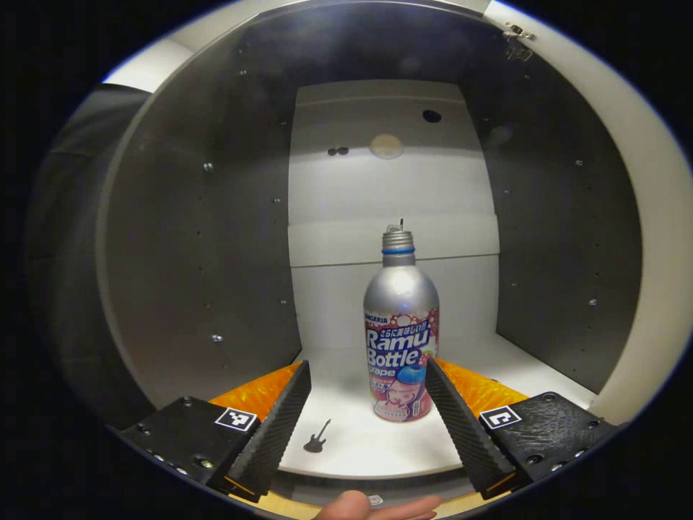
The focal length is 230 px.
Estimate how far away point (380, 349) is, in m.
0.163
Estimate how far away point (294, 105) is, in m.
0.342
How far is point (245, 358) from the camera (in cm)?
18.7
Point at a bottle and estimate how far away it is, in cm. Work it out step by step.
Position in the image: (401, 295)
Edges: (364, 320), (438, 320)
Apparent span = 438 - 364 = 74 px
Actual span: about 5.6 cm
Distance = focal length * actual span / apparent span = 230 * 5.6 / 74 = 17.4 cm
